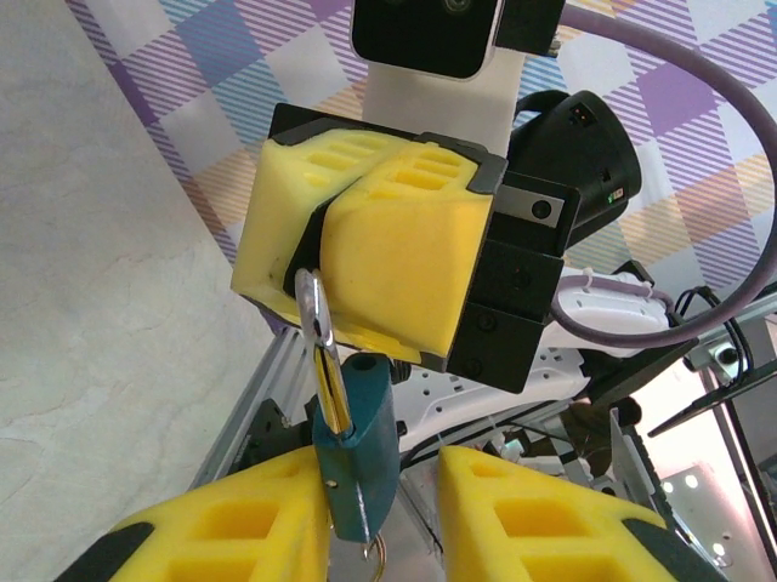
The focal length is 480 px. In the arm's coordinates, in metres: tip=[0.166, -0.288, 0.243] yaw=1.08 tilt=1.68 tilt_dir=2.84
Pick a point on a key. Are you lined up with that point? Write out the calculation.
Key: pixel (361, 443)
Spot straight below the gripper: left of the image
Error right in the image ≈ -0.014 m (measured in the arm's xy plane; from this camera angle, the point appears right of the landing spot)
Error up in the image ≈ -0.011 m
Image right, in the arm's axes = (cos(yaw), sin(yaw)) = (cos(1.08), sin(1.08)) = (0.471, 0.882)
Image up, in the arm's axes = (-sin(yaw), cos(yaw)) = (-0.882, 0.471)
Move = error right × image right + error up × image up = -0.014 × (0.471, 0.882) + (-0.011) × (-0.882, 0.471) = (0.003, -0.018) m
Goal = tip + move = (0.166, -0.288) + (0.003, -0.018) = (0.169, -0.306) m
Length of the move = √(0.003² + (-0.018)²) = 0.018 m
Lined up (within 0.02 m)? 0.018 < 0.02, so yes
